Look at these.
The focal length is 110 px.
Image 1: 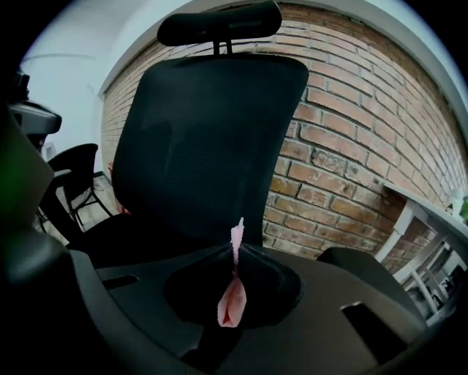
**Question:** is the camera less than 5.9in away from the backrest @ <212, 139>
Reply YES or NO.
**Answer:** NO

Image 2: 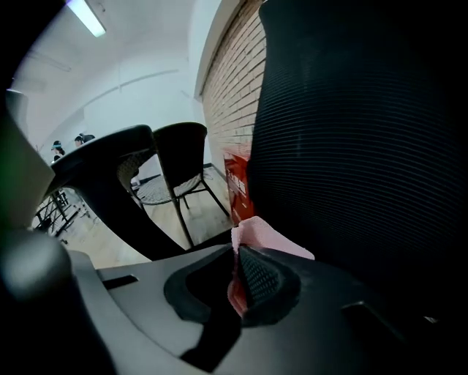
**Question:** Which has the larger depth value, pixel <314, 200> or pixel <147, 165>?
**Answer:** pixel <147, 165>

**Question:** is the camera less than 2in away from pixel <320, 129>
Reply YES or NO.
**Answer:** NO

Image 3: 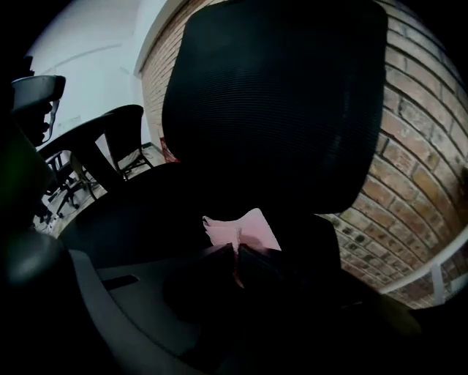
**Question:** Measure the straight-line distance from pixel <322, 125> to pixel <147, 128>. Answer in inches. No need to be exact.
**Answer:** approximately 106in

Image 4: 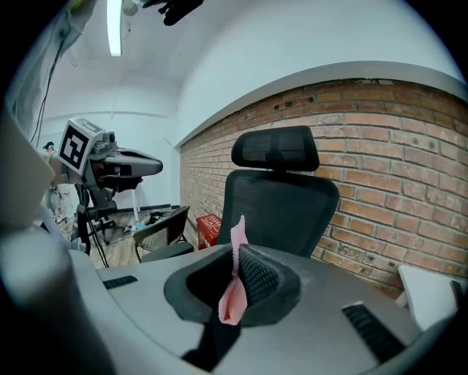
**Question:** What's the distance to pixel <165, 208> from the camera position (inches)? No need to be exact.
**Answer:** approximately 96in

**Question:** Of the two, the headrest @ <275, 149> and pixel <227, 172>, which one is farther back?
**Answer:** pixel <227, 172>

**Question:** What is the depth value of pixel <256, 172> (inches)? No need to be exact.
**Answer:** approximately 23in

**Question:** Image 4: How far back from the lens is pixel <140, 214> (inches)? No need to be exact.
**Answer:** approximately 77in

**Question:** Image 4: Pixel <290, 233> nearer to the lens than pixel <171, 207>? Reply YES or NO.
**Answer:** YES

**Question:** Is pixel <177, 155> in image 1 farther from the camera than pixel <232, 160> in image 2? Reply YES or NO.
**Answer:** NO

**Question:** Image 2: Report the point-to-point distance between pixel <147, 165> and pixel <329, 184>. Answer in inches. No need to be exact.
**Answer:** approximately 111in

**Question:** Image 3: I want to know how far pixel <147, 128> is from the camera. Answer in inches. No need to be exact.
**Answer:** approximately 68in

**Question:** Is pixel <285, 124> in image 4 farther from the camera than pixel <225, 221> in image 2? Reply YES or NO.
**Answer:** NO

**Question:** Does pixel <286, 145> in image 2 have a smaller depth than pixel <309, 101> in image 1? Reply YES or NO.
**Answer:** YES

